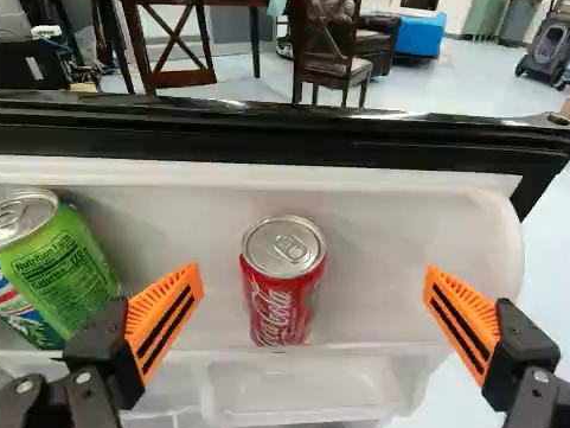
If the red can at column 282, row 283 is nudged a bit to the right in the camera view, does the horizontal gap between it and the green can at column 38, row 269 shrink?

No

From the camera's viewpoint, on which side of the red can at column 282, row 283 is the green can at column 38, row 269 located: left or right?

Left

